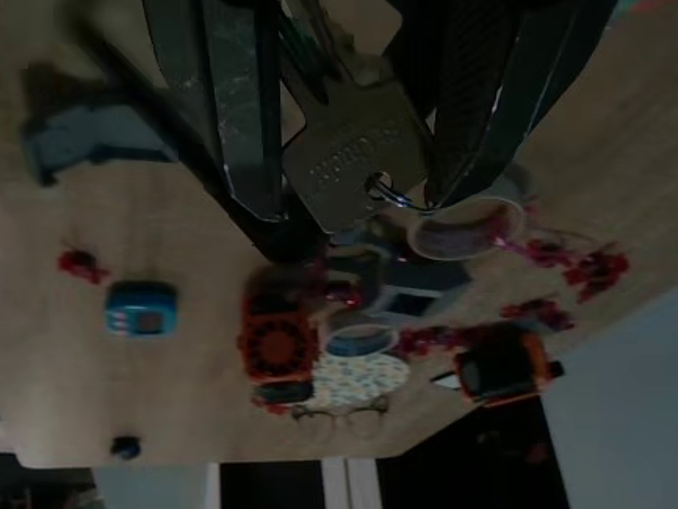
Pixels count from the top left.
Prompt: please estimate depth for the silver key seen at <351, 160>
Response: 9.7 cm, roughly.

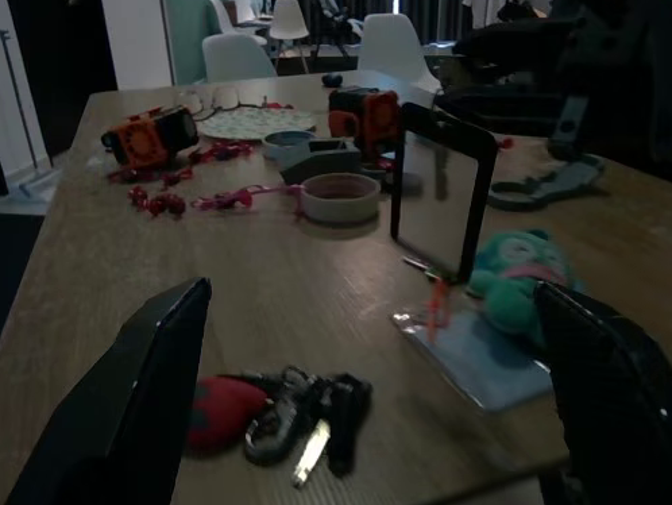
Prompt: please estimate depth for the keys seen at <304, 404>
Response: 30.3 cm, roughly.

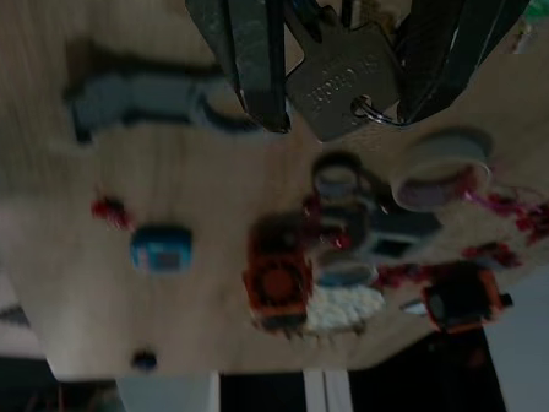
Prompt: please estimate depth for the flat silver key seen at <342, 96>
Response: 9.8 cm, roughly.

